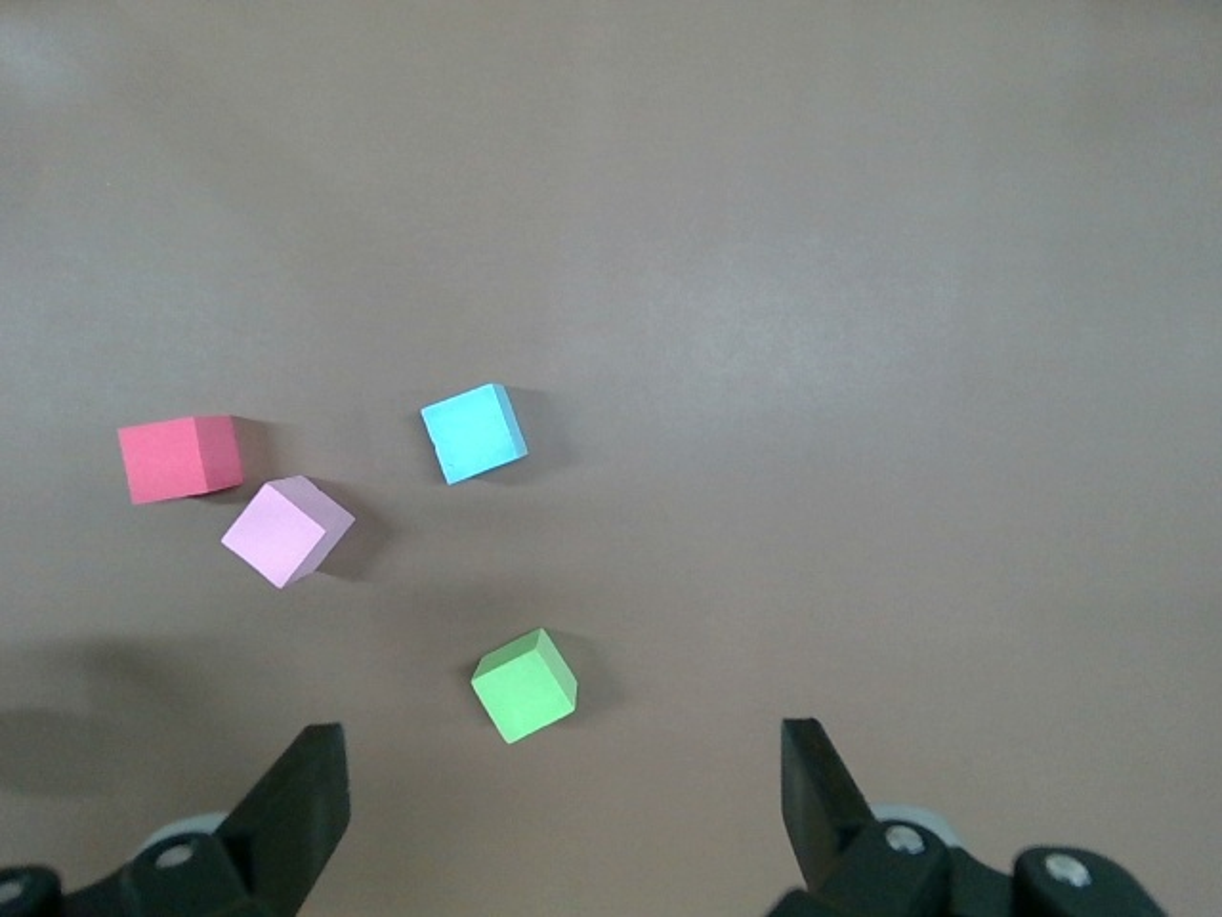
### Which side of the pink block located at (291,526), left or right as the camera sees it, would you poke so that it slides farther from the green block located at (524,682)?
right

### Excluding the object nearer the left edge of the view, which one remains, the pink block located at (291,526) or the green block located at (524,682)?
the green block

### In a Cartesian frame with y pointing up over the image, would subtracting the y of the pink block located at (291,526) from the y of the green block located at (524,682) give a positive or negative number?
negative

